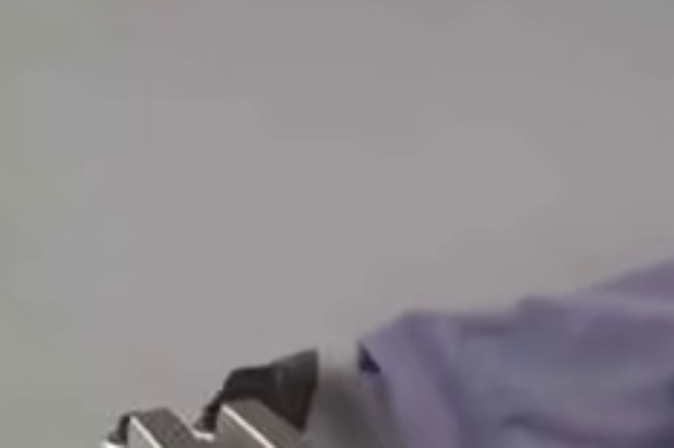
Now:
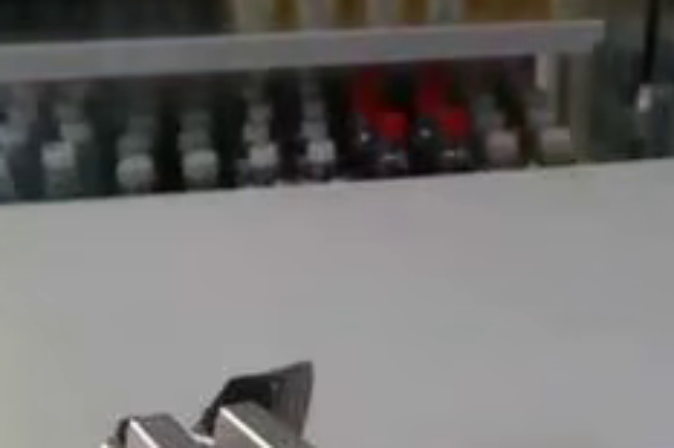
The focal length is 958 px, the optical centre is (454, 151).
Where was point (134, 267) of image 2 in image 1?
out of view
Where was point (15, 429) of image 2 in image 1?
out of view
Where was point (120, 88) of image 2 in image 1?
out of view
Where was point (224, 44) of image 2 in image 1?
out of view
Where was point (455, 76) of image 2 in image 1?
out of view
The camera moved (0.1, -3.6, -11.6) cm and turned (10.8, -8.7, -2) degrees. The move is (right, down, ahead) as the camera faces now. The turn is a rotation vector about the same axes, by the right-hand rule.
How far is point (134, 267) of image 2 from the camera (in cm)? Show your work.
Match in image 1: out of view, so can't triangulate
Estimated depth ≈ 48.0 cm
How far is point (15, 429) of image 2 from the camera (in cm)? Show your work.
Match in image 1: out of view, so can't triangulate
Estimated depth ≈ 37.6 cm
